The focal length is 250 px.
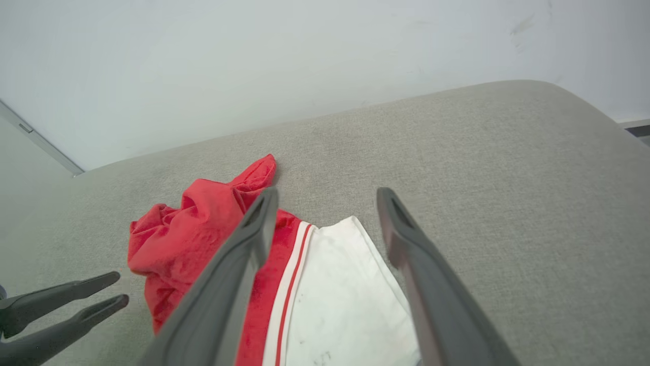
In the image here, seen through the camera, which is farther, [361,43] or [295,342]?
[361,43]

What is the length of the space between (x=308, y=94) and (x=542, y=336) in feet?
1.958

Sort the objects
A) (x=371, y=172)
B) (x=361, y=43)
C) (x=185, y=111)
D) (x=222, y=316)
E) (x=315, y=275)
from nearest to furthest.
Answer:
(x=222, y=316)
(x=315, y=275)
(x=371, y=172)
(x=361, y=43)
(x=185, y=111)

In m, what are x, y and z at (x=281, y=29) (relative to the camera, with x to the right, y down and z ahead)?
(-0.091, -0.324, 0.530)

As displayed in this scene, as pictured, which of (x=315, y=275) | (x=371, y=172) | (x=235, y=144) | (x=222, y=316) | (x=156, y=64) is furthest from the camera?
(x=156, y=64)

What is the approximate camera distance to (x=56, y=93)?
26.26 inches

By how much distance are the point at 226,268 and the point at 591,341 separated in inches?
9.51

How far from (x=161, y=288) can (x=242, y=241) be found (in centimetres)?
19.9

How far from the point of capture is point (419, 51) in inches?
21.29

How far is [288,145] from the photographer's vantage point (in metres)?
0.403

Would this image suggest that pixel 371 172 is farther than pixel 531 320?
Yes

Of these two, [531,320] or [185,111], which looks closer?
[531,320]

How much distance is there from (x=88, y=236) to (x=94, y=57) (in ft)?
1.649

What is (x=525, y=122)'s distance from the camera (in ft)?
1.030

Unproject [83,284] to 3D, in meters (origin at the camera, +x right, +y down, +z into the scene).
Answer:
(-0.206, 0.090, 0.201)

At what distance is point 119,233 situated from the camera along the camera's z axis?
0.349 meters

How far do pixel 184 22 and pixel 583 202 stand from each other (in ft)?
2.394

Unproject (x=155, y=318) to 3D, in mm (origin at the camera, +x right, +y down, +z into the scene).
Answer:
(-152, 126, 218)

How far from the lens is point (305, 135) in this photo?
0.414 m

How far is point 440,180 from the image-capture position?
0.901ft

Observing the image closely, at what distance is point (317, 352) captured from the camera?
18.9 centimetres

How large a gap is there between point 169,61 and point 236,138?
308 mm

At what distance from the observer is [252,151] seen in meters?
0.418
